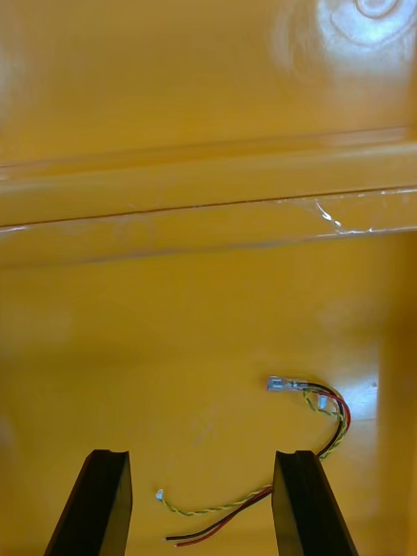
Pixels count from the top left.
Q: Tell me the distance from the camera to the surface at [202, 396]. Report lengths in inches.
A: 9.1
Q: For the surface at [229, 424] and the surface at [404, 44], which is farther from the camera?
A: surface at [229, 424]
Q: Which is the more faraway one, the surface at [183, 67] or the surface at [280, 380]?
A: surface at [280, 380]
Q: Is the surface at [0, 239] less than 8.7 inches away from where the picture was taken? Write 1 for yes and 0 for no.
A: 1
Q: From this vantage point, how far off is the surface at [366, 279], in inches?
A: 8.3
Q: What's the spatial distance between the surface at [229, 424] and the surface at [202, 396], in inches?
A: 1.1
Q: Please compute the straight-line distance between the surface at [0, 239] and the surface at [183, 67]. Report lengths in inches.
A: 4.4
